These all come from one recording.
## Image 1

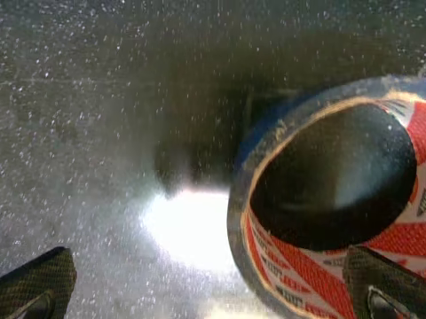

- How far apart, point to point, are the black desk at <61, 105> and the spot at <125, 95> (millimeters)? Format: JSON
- {"result_mm": 36}
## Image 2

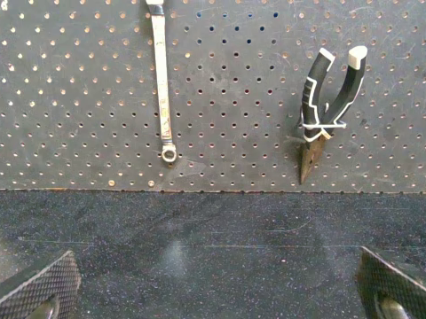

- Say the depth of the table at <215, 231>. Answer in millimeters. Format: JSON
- {"result_mm": 316}
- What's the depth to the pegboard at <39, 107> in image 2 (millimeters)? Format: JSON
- {"result_mm": 334}
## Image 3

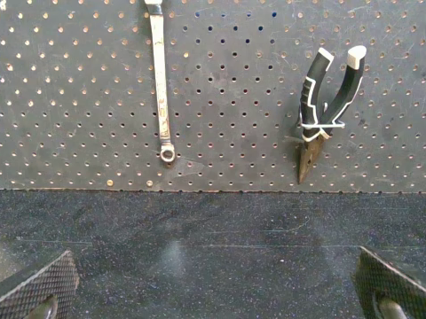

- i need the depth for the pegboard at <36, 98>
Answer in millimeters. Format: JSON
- {"result_mm": 328}
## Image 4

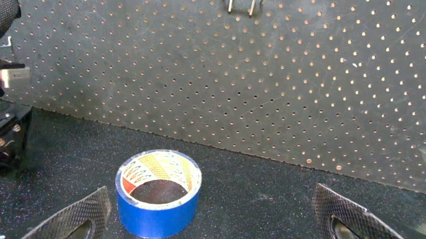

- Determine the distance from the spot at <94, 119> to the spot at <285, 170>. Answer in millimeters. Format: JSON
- {"result_mm": 343}
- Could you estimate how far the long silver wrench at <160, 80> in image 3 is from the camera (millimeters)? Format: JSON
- {"result_mm": 312}
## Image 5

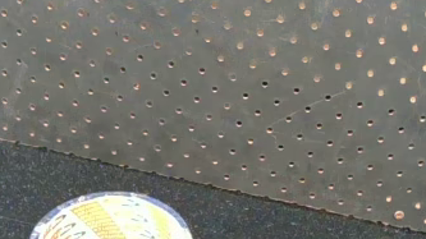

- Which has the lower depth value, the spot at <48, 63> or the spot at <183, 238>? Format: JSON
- {"result": "spot at <183, 238>"}
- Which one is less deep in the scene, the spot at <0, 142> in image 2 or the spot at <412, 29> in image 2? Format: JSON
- {"result": "spot at <412, 29> in image 2"}
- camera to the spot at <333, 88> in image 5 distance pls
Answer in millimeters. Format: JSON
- {"result_mm": 329}
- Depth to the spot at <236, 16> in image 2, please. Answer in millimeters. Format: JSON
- {"result_mm": 291}
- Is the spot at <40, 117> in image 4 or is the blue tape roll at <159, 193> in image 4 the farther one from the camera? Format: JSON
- {"result": "spot at <40, 117> in image 4"}
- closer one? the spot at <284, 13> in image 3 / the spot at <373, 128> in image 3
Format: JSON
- {"result": "spot at <284, 13> in image 3"}
